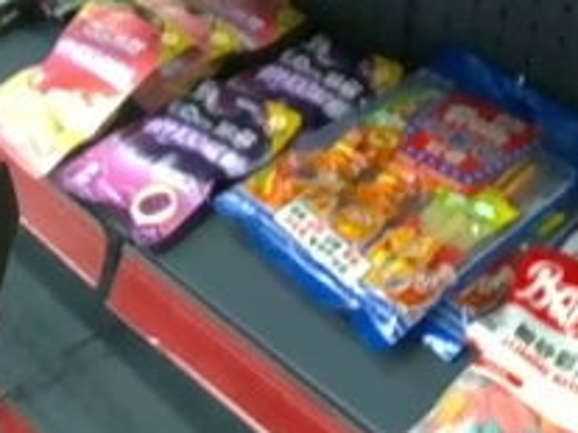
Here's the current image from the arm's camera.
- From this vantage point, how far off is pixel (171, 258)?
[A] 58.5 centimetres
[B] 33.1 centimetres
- A
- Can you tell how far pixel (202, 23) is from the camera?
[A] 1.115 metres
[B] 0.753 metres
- B
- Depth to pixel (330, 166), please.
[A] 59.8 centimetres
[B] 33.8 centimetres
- A
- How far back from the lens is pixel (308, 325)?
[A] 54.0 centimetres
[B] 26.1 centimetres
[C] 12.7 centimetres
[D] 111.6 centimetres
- A
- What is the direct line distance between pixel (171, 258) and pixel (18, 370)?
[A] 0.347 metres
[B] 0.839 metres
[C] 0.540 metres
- C
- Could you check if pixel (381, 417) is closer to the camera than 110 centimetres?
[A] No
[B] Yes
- B
